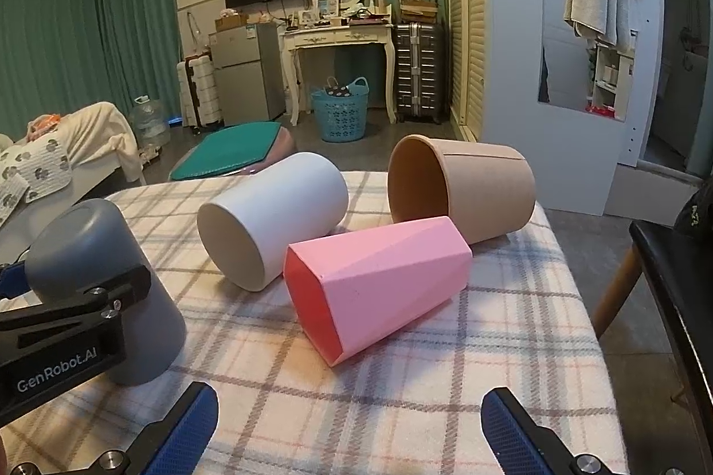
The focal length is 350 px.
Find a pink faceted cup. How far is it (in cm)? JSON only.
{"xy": [380, 286], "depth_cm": 16.6}
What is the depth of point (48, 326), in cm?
9.3
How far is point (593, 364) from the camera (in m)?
0.170
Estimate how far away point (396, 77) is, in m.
2.020
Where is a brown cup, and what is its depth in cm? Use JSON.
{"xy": [461, 191], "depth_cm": 20.3}
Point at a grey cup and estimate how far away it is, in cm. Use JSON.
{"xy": [90, 243], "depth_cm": 13.5}
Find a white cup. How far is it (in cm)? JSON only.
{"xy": [271, 220], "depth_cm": 21.1}
